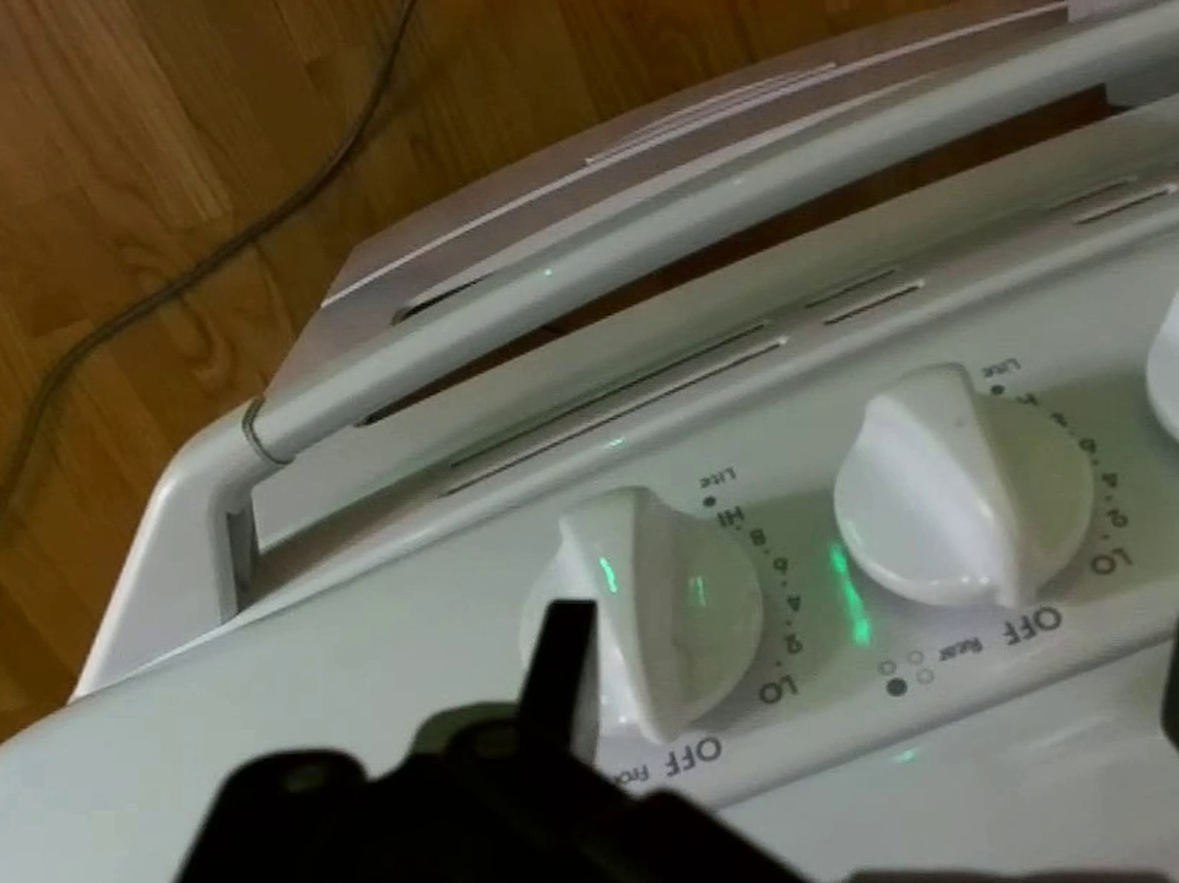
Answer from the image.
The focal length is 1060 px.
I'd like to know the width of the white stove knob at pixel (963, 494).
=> 49 millimetres
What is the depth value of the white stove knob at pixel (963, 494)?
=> 196 millimetres
